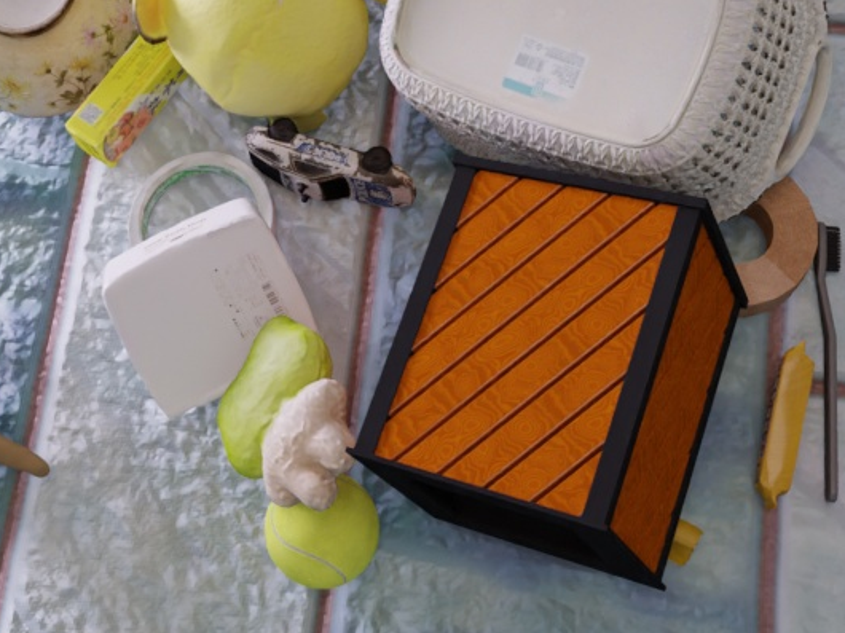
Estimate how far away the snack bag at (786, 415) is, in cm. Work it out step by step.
Edge pixels: (802, 342), (769, 507)
Actual size ≈ 9.6 cm
Size in pixels = √((802 − 769)² + (507 − 342)²) = 168 px
Focal length ≈ 1460 px
Depth = focal length × actual size / size in pixels = 1460 × 9.6 / 168 = 83.4 cm
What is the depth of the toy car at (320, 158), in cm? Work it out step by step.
Edge pixels: (245, 145), (415, 195)
Actual size ≈ 11.1 cm
Size in pixels = √((415 − 245)² + (195 − 145)²) = 177 px
Depth = focal length × actual size / size in pixels = 1460 × 11.1 / 177 = 91.6 cm
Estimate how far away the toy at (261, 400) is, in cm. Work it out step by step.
Edge pixels: (316, 331), (227, 462)
Actual size ≈ 8.7 cm
Size in pixels = √((316 − 227)² + (462 − 331)²) = 158 px
Depth = focal length × actual size / size in pixels = 1460 × 8.7 / 158 = 80.4 cm
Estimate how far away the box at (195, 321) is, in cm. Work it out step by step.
Edge pixels: (124, 348), (289, 265)
Actual size ≈ 11.2 cm
Size in pixels = √((289 − 124)² + (348 − 265)²) = 185 px
Depth = focal length × actual size / size in pixels = 1460 × 11.2 / 185 = 88.4 cm
